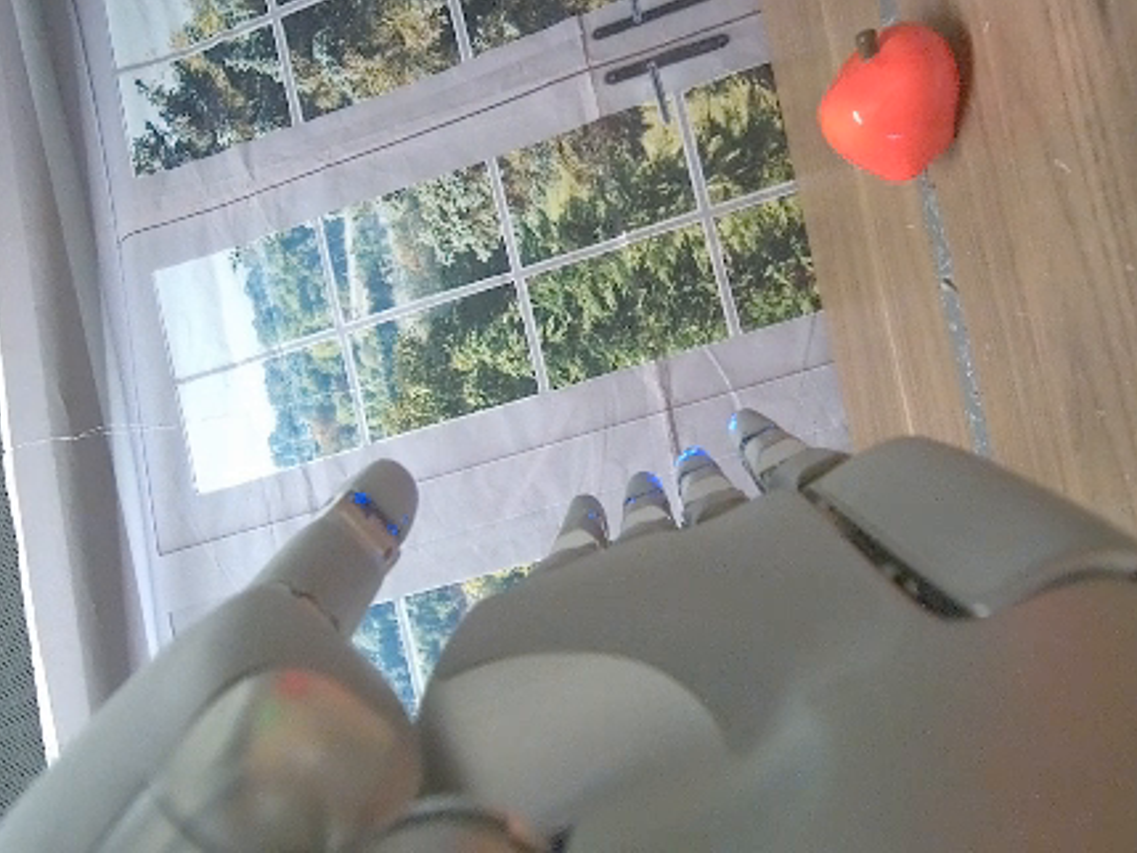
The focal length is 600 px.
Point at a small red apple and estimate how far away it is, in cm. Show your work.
Pixel: (886, 107)
Edges: (844, 68), (953, 132)
Apparent size = sqrt((953 - 844)^2 + (132 - 68)^2) = 126 px
Physical size ≈ 5.5 cm
Depth = focal length * physical size / apparent size = 600 * 5.5 / 126 = 26.2 cm
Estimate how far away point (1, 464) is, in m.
1.162
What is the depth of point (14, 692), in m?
1.113
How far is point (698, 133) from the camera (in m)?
0.583
